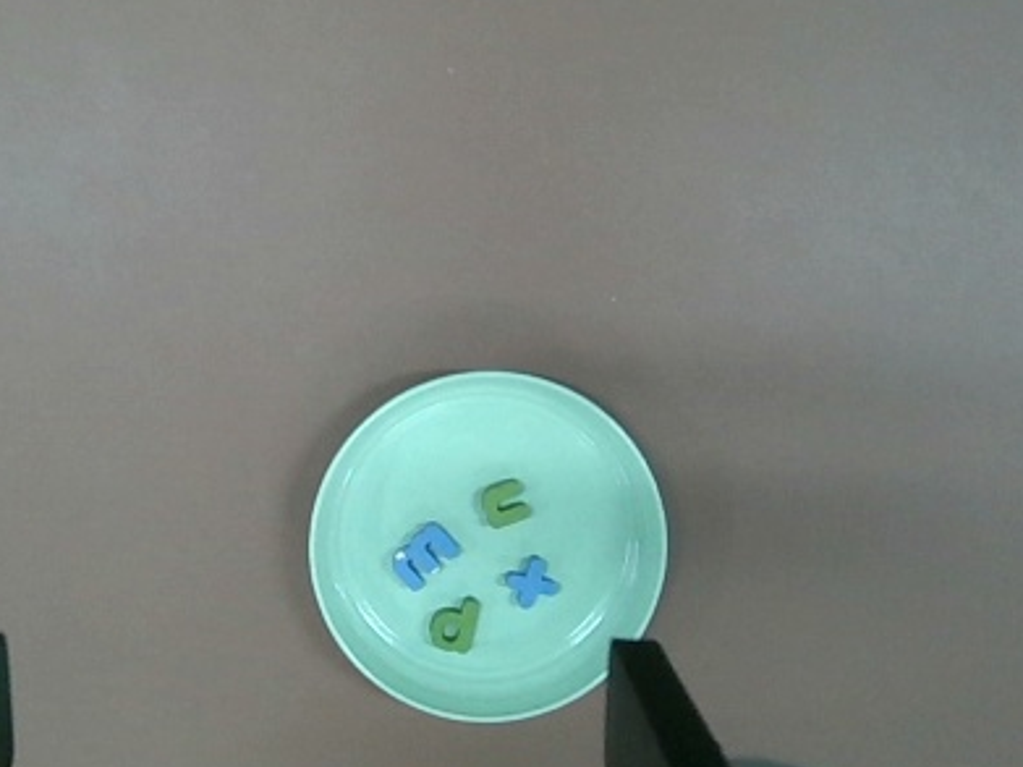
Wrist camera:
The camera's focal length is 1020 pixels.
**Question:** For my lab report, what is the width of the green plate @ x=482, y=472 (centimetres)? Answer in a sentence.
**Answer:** The real width of the green plate @ x=482, y=472 is roughly 20.0 centimetres.

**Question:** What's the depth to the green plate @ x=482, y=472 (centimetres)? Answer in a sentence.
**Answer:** The distance from the camera to the green plate @ x=482, y=472 is 58.6 centimetres.

